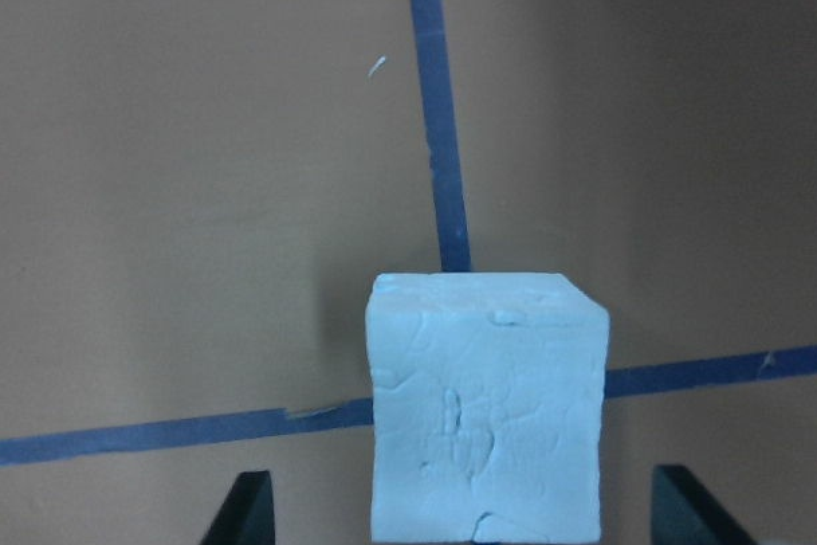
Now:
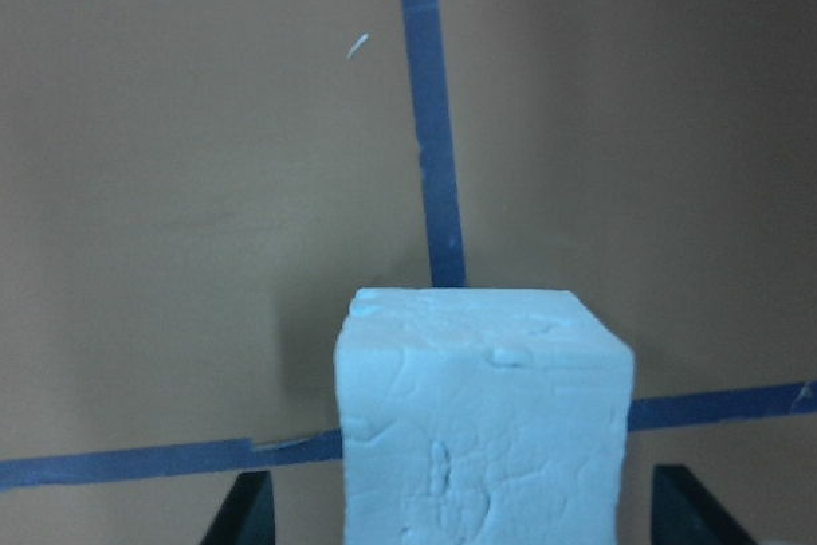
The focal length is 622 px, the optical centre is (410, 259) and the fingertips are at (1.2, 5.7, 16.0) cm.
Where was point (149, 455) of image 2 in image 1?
[196, 425]
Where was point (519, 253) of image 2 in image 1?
[517, 241]
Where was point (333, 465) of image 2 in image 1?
[357, 430]
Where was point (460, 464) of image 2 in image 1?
[469, 408]
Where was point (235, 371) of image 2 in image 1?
[271, 348]
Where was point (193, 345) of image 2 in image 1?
[235, 326]
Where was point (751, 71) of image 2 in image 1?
[719, 80]
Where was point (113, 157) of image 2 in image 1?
[167, 163]
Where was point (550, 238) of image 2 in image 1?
[543, 228]
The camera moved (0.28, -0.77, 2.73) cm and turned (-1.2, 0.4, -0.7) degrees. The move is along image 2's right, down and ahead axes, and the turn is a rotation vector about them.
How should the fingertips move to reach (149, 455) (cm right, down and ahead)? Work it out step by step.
Same point in image 1: (196, 425)
Lens distortion: small
Without the rotation = (196, 425) rotated by (1.2, -0.4, 0.7) degrees = (190, 409)
Parallax in y = 409 - 455 = -46 px
Pixels from centre = 409 - 259 = 150 px
Depth = (focal length × move down - pixels from centre × move ahead) / parallax = (622 × (-0.77) - 150 × 2.73) / (-46) = (-478.94 - 409.5) / (-46) = -888.44 / (-46) = 19.3 cm
Right of the camera = (x - centre x) × depth / focal length = (149 - 410) × 19.3 / 622 = -8.1 cm
Down from the camera = (y - centre y) × depth / focal length = (455 - 259) × 19.3 / 622 = 6.1 cm
From the fingertips = (right, down, depth) - fingertips = (-8.1, 6.1, 19.3) - (1.2, 5.7, 16.0) = (-9.3, 0.4, 3.3) cm
Between the fingers? no
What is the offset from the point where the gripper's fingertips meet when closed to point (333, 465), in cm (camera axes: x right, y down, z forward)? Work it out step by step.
Same point in image 1: (357, 430)
Lens distortion: small
Without the rotation = (357, 430) rotated by (1.2, -0.4, 0.7) degrees = (351, 415)
Parallax in y = 415 - 465 = -50 px
Pixels from centre = 415 - 259 = 156 px
Depth = (focal length × move down - pixels from centre × move ahead) / parallax = (622 × (-0.77) - 156 × 2.73) / (-50) = (-478.94 - 425.88) / (-50) = -904.82 / (-50) = 18.1 cm
Right of the camera = (x - centre x) × depth / focal length = (333 - 410) × 18.1 / 622 = -2.2 cm
Down from the camera = (y - centre y) × depth / focal length = (465 - 259) × 18.1 / 622 = 6.0 cm
From the fingertips = (right, down, depth) - fingertips = (-2.2, 6.0, 18.1) - (1.2, 5.7, 16.0) = (-3.4, 0.3, 2.1) cm
Between the fingers? no
